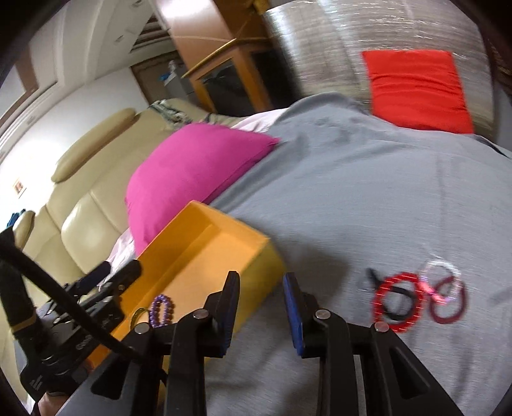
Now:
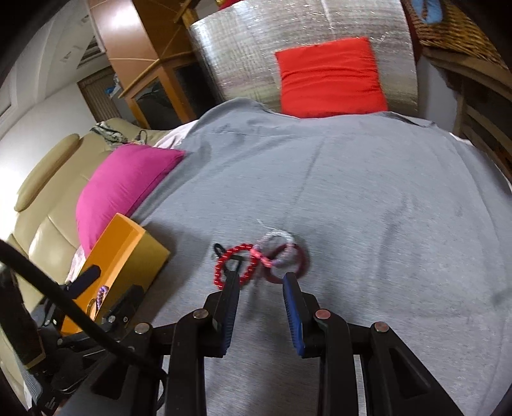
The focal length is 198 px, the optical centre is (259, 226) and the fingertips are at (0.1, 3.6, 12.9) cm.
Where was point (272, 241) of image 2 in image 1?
[434, 271]
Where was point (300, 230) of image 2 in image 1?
[458, 262]
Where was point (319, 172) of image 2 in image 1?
[452, 194]
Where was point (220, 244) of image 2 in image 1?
[374, 270]
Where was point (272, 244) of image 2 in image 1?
[433, 275]
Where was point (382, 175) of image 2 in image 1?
[500, 208]
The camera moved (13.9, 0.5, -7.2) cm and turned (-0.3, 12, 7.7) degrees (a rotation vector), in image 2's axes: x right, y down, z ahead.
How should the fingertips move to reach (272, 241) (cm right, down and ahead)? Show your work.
Same point in image 1: (434, 271)
Lens distortion: too large to triangulate
Estimated depth ≈ 25.3 cm
Right of the camera = (x − centre x) × depth ÷ focal length = (272 − 259) × 25.3 ÷ 198 = 1.7 cm
Down from the camera = (y − centre y) × depth ÷ focal length = (241 − 226) × 25.3 ÷ 198 = 1.9 cm
Offset = (right, down, depth) − fingertips = (1.7, 1.9, 25.3) − (0.1, 3.6, 12.9) = (1.6, -1.7, 12.4) cm
Between the fingers? no
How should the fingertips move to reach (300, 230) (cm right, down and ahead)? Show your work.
Same point in image 1: (458, 262)
Lens distortion: too large to triangulate
Estimated depth ≈ 24.6 cm
Right of the camera = (x − centre x) × depth ÷ focal length = (300 − 259) × 24.6 ÷ 198 = 5.1 cm
Down from the camera = (y − centre y) × depth ÷ focal length = (230 − 226) × 24.6 ÷ 198 = 0.5 cm
Offset = (right, down, depth) − fingertips = (5.1, 0.5, 24.6) − (0.1, 3.6, 12.9) = (5.0, -3.1, 11.7) cm
Between the fingers? no
